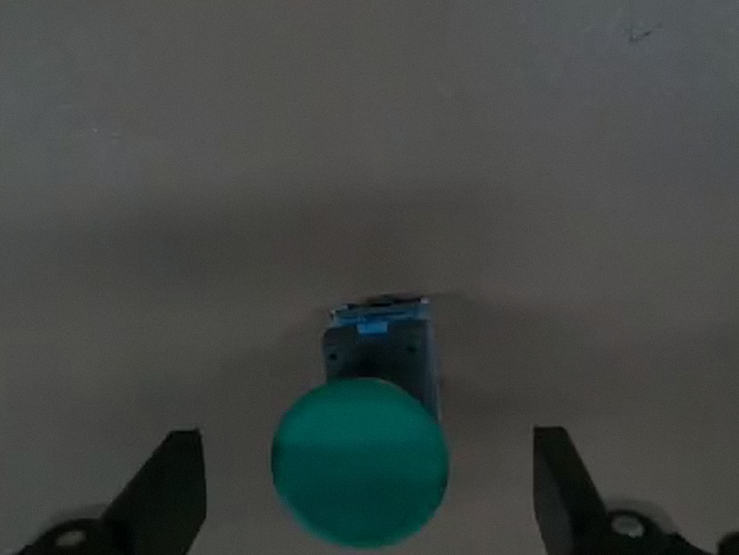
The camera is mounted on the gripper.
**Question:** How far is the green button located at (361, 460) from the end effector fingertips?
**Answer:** 0.020 m.

